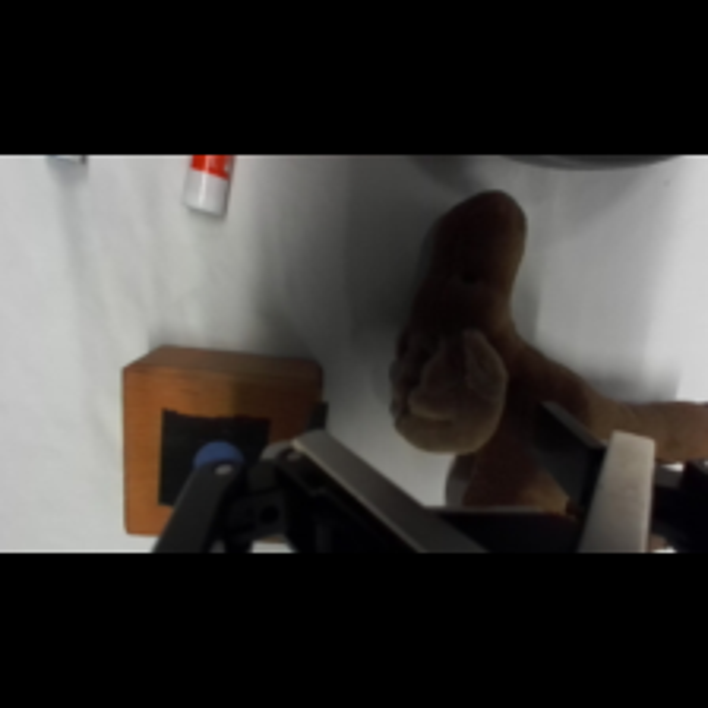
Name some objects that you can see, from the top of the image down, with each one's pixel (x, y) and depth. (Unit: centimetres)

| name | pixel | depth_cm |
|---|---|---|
| white red glue stick | [210, 175] | 17.1 |
| brown wooden box | [181, 380] | 17.3 |
| brown plush toy | [466, 384] | 16.2 |

